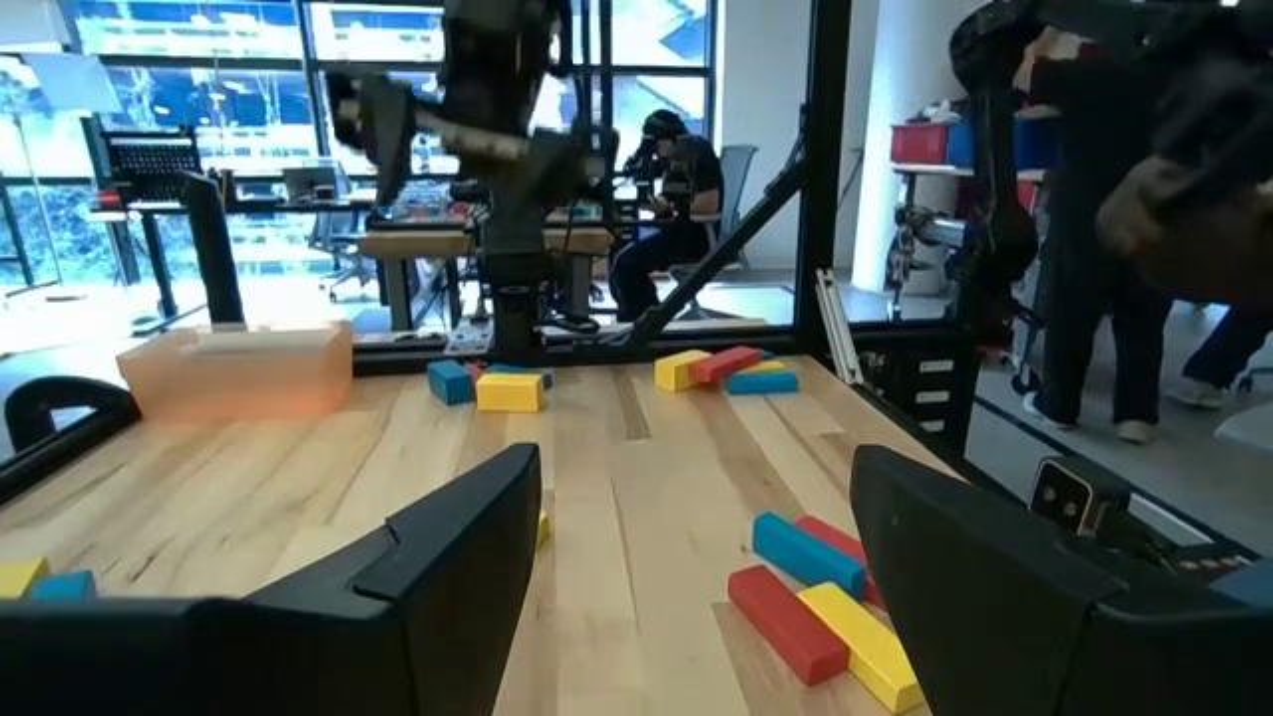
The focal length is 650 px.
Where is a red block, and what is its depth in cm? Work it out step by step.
Pixel: (788, 625)
Opposite edges: (733, 572), (835, 674)
Apparent size = √((835 − 733)² + (674 − 572)²) = 144 px
True size ≈ 7.5 cm
Depth = focal length × true size ÷ apparent size = 650 × 7.5 ÷ 144 = 33.9 cm
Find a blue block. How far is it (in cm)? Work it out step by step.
Pixel: (816, 563)
Opposite edges: (754, 529), (863, 591)
Apparent size = √((863 − 754)² + (591 − 529)²) = 125 px
True size ≈ 7.4 cm
Depth = focal length × true size ÷ apparent size = 650 × 7.4 ÷ 125 = 38.5 cm
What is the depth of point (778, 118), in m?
4.08
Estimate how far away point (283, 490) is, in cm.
48.7
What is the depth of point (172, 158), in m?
3.48
